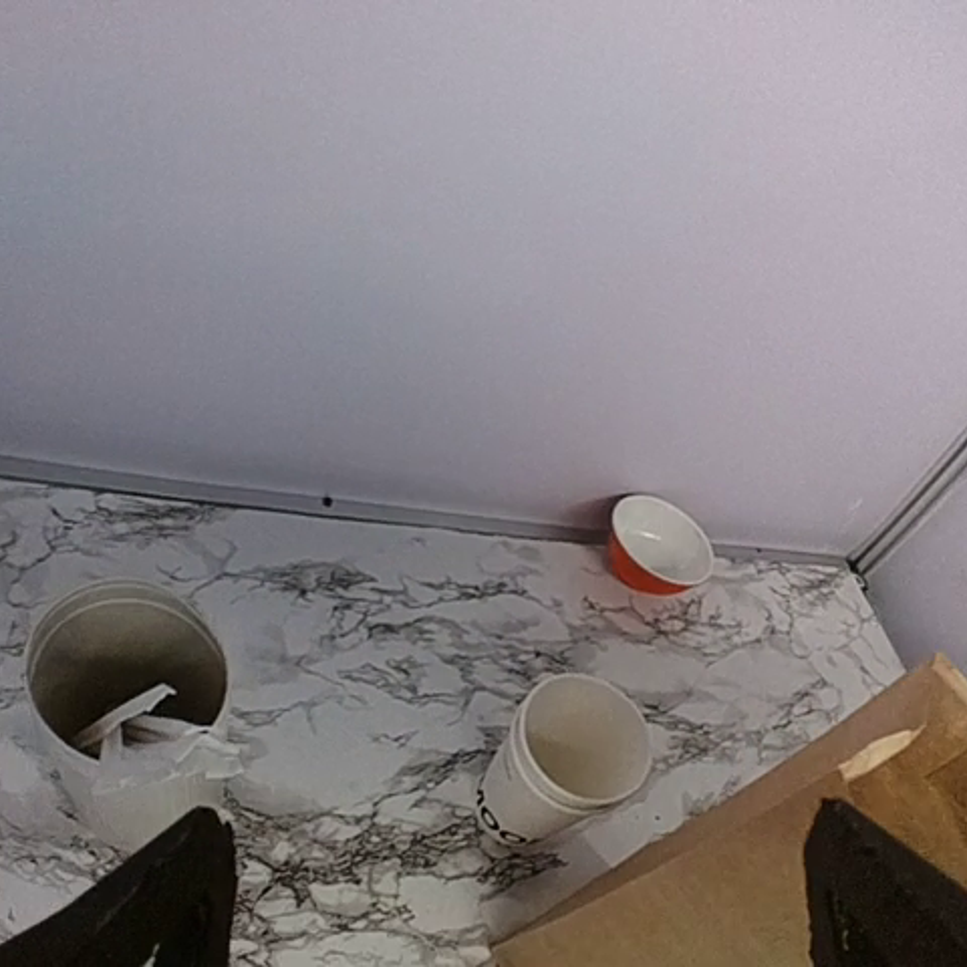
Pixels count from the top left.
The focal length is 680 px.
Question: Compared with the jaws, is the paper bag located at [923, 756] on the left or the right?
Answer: right

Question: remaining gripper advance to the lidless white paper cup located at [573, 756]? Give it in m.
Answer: 0.253 meters

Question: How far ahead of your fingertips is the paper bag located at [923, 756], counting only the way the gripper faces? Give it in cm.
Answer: 13.3 centimeters

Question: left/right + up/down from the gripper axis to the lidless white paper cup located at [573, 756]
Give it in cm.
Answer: 3.8 centimeters to the right, then 24.5 centimeters down

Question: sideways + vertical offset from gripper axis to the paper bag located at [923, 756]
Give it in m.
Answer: 0.198 meters to the right, then 0.140 meters down

